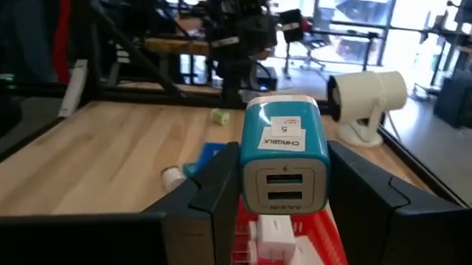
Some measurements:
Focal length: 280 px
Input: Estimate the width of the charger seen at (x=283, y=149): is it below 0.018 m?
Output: No.
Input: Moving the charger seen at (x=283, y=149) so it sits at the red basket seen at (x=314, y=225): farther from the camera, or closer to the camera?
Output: Farther.
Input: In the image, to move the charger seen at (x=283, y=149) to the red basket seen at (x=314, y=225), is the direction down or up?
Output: Down.
